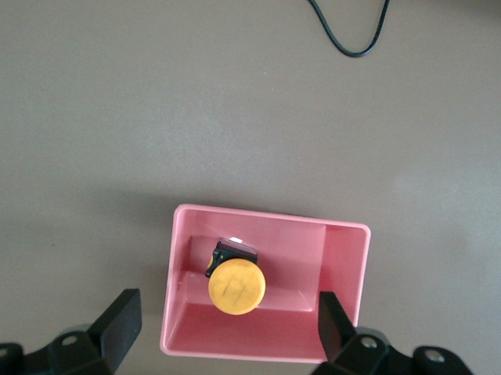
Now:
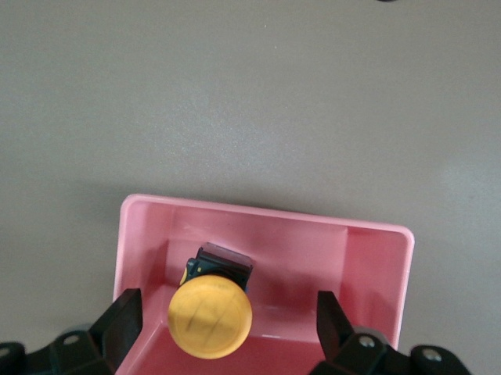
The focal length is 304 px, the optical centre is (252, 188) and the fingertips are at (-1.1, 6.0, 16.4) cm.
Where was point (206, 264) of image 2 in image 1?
[227, 253]
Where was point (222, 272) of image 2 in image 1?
[241, 257]
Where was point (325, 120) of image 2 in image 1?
[309, 145]
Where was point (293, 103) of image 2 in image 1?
[286, 132]
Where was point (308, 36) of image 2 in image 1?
[297, 81]
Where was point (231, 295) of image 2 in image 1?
[252, 271]
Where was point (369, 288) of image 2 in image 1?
[340, 269]
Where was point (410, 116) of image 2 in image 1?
[371, 142]
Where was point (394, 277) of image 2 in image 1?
[357, 261]
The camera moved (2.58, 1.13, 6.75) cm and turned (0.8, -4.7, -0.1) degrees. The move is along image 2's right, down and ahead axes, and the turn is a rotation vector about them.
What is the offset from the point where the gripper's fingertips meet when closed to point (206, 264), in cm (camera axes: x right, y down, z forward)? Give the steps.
In image 1: (227, 253)
Lens distortion: small
Corrected for the turn = (227, 253) rotated by (-0.8, 4.7, 0.1) degrees = (252, 257)
Parallax in x = 252 − 206 = 46 px
Pixels from centre = 252 − 252 = 0 px
Depth = (focal length × move right − pixels from centre × move ahead) / parallax = (304 × 2.58 − 0 × 6.75) / 46 = (784.32 − 0) / 46 = 784.32 / 46 = 17.1 cm
Right of the camera = (x − centre x) × depth / focal length = (206 − 252) × 17.1 / 304 = -2.6 cm
Down from the camera = (y − centre y) × depth / focal length = (264 − 188) × 17.1 / 304 = 4.3 cm
From the fingertips = (right, down, depth) − fingertips = (-2.6, 4.3, 17.1) − (-1.1, 6.0, 16.4) = (-1.5, -1.7, 0.7) cm
Would closing now pinch that exact spot? maybe
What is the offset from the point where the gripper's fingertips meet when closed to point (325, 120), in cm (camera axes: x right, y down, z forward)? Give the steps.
In image 1: (309, 145)
Lens distortion: small
Corrected for the turn = (309, 145) rotated by (-0.8, 4.7, 0.1) degrees = (335, 149)
Parallax in y = 149 − 120 = 29 px
Pixels from centre = 149 − 188 = -39 px
Depth = (focal length × move down − pixels from centre × move ahead) / parallax = (304 × 1.13 − (-39) × 6.75) / 29 = (343.52 − (-263.25)) / 29 = 606.77 / 29 = 20.9 cm
Right of the camera = (x − centre x) × depth / focal length = (325 − 252) × 20.9 / 304 = 5.0 cm
Down from the camera = (y − centre y) × depth / focal length = (120 − 188) × 20.9 / 304 = -4.7 cm
From the fingertips = (right, down, depth) − fingertips = (5.0, -4.7, 20.9) − (-1.1, 6.0, 16.4) = (6.1, -10.7, 4.5) cm
Would closing now pinch that exact spot? no
